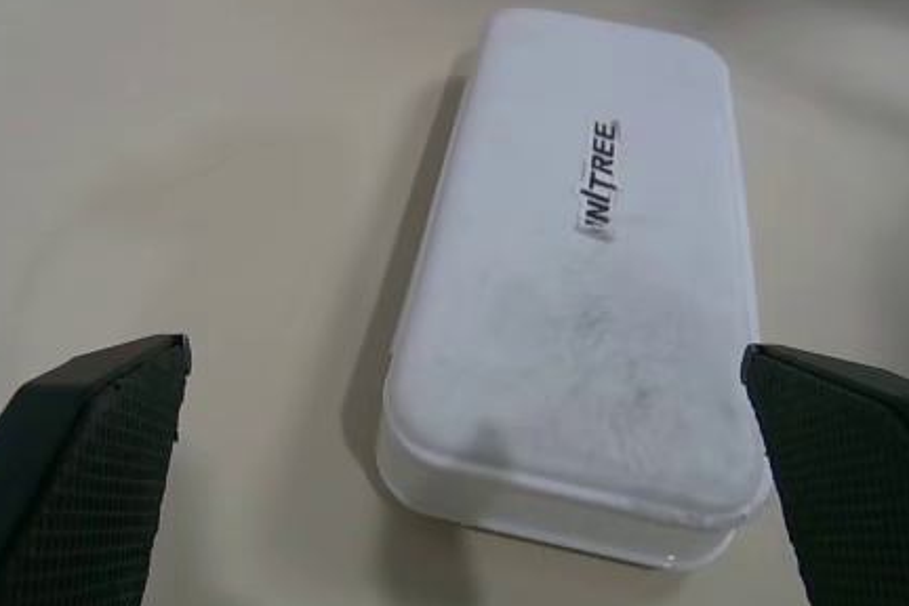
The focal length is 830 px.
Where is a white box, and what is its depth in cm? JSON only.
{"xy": [567, 407], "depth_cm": 16.9}
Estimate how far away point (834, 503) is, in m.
0.083
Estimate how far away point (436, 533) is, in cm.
18.7
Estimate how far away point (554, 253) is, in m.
0.195
